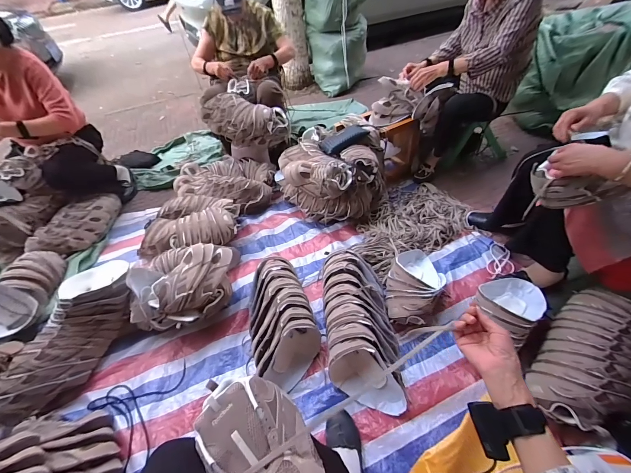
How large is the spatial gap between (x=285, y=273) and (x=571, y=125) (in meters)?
1.03

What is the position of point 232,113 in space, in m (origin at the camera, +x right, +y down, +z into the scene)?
(-0.430, -0.638, 1.478)

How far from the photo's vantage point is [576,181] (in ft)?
2.68

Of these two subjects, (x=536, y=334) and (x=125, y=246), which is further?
(x=125, y=246)

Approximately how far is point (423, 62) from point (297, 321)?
1.52 metres

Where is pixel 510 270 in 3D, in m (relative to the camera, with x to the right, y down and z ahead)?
(0.822, 0.141, 1.202)

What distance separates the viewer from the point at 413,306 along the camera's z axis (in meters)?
0.96

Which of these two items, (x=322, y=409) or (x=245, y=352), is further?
(x=245, y=352)

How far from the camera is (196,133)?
227.0 centimetres

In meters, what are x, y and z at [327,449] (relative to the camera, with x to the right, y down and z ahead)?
(0.030, 0.534, 0.712)

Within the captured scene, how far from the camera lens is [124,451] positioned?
81.7cm

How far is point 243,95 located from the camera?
157.3 cm

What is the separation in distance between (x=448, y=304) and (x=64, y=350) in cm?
136.9

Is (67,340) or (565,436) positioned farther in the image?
(67,340)

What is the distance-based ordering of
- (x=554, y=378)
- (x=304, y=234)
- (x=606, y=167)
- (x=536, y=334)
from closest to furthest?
(x=606, y=167) < (x=554, y=378) < (x=536, y=334) < (x=304, y=234)

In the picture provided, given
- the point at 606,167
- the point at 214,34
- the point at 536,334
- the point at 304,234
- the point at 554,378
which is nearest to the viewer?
the point at 606,167

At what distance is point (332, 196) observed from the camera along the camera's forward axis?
4.144ft

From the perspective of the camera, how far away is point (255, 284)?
108.7 centimetres

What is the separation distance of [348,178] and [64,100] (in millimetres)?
1428

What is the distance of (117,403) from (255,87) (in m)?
1.61

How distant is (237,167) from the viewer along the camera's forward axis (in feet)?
5.30

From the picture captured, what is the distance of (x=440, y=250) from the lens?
4.234 ft

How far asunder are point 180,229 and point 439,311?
1.10 metres
